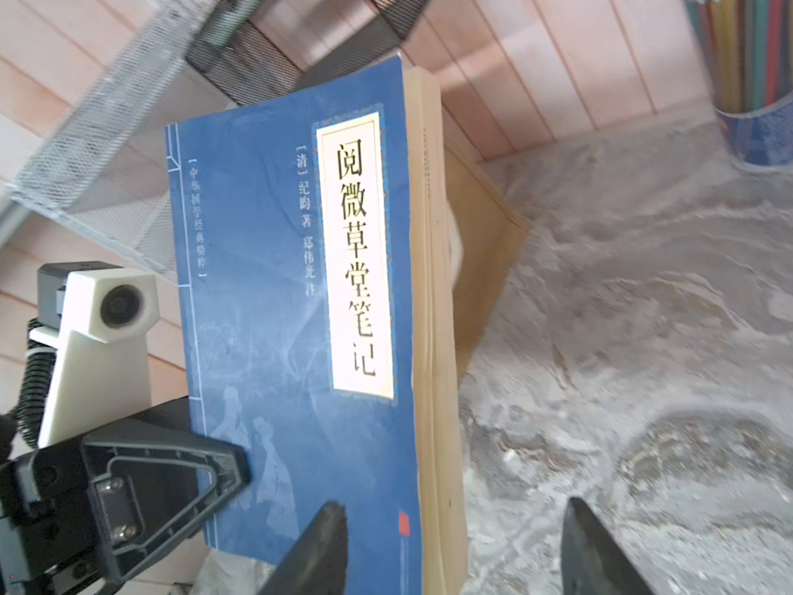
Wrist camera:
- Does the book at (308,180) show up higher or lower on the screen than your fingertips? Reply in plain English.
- In the image, the book at (308,180) appears higher than the fingertips.
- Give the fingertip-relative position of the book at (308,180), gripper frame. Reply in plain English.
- The fingertips need to go 6.3 centimetres left, 4.4 centimetres up and 11.1 centimetres forward.
